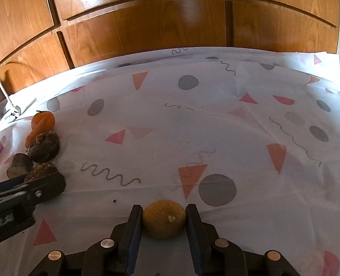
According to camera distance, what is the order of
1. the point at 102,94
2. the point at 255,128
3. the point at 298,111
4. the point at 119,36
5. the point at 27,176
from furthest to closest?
1. the point at 119,36
2. the point at 102,94
3. the point at 298,111
4. the point at 255,128
5. the point at 27,176

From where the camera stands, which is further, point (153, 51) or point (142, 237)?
point (153, 51)

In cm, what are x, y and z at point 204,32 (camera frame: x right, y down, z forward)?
(7.8, -23.9, 33.9)

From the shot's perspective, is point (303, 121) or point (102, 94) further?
point (102, 94)

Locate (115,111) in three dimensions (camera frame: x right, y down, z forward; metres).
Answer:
(-0.071, -0.036, 0.226)

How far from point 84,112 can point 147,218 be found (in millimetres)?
201

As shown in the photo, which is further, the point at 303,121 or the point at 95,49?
the point at 95,49

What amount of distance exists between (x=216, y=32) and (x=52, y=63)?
40.4 cm

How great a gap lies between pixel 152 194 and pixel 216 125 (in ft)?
0.33

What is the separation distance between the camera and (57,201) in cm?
12.9

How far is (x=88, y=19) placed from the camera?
0.998 feet

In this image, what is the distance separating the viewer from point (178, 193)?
12.9 cm

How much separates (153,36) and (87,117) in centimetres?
24.1

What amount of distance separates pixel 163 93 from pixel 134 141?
93mm

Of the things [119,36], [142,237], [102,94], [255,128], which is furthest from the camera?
[119,36]

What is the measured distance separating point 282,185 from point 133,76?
9.38 inches

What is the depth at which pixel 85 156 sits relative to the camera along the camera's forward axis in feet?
0.56

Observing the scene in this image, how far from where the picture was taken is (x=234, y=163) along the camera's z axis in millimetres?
144

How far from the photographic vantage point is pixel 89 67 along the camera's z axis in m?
0.36

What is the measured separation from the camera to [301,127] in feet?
0.57

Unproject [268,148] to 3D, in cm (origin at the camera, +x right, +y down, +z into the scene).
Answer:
(9.5, 0.7, 15.2)

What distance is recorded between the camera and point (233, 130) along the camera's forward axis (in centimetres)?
17.7

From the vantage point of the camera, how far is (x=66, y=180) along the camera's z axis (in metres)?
0.15
